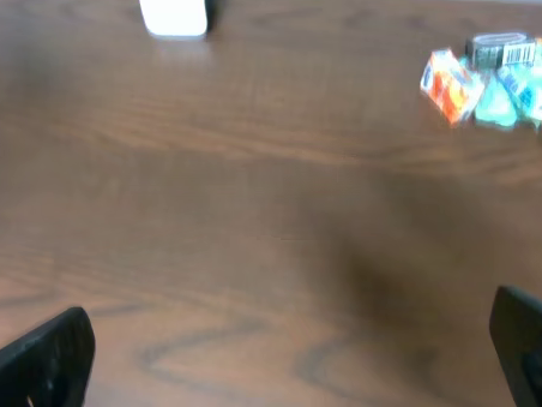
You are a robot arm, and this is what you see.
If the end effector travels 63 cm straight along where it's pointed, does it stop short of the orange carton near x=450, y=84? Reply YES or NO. NO
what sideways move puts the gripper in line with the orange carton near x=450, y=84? right by 18.7 cm
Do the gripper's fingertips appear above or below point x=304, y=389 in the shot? above
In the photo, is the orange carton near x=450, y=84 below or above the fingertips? above
